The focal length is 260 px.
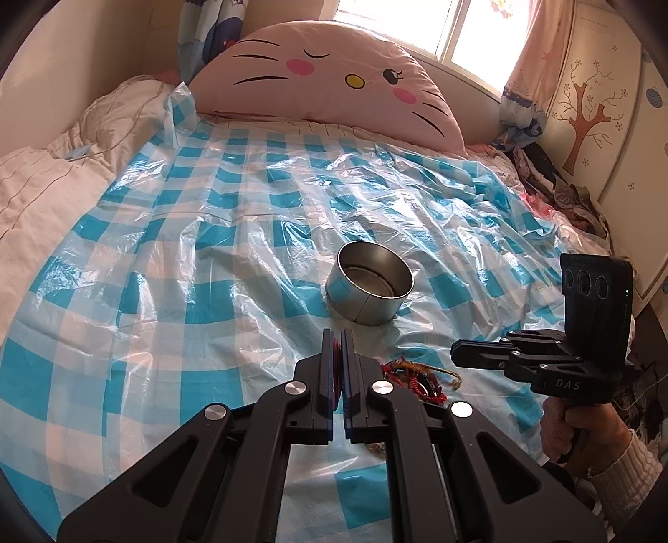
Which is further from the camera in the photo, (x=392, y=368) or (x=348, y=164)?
(x=348, y=164)

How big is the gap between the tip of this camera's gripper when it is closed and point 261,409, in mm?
67

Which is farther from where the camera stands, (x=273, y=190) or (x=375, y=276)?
(x=273, y=190)

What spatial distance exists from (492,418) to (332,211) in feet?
1.31

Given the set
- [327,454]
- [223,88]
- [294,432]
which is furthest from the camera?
[223,88]

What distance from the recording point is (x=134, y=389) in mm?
152

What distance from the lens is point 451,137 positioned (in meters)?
0.88

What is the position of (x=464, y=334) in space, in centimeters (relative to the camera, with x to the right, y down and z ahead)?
(18.7, 8.8, 32.0)

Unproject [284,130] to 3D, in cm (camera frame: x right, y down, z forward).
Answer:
(-15.6, -46.1, 74.0)

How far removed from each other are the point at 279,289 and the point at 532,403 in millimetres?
348

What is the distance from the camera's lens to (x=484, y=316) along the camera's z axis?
0.34 metres

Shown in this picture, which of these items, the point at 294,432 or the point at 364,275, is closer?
the point at 294,432

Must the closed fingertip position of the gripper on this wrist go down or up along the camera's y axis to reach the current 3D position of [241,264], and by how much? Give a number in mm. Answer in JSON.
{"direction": "up", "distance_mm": 43}

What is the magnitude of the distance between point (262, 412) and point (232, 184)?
46.9 centimetres

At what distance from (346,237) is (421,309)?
0.16 metres

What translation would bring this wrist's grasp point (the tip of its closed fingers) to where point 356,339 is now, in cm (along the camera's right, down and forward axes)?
(2.7, 4.0, 14.5)

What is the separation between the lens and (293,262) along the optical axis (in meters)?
0.32

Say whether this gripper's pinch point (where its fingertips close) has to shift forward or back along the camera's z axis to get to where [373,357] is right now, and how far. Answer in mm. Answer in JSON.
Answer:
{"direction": "forward", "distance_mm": 134}

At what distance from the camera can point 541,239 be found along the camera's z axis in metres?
0.59

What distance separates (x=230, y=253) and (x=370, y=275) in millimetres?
190

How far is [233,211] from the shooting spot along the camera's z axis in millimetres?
380

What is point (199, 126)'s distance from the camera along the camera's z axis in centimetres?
59.5

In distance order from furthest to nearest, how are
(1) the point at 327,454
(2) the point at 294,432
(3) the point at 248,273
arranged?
(3) the point at 248,273, (1) the point at 327,454, (2) the point at 294,432

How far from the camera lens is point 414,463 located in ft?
0.15

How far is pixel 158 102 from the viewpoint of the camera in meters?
0.46

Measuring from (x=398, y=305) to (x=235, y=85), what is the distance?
2.687ft

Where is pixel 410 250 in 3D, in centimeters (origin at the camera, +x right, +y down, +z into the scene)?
(12.5, -3.4, 39.7)
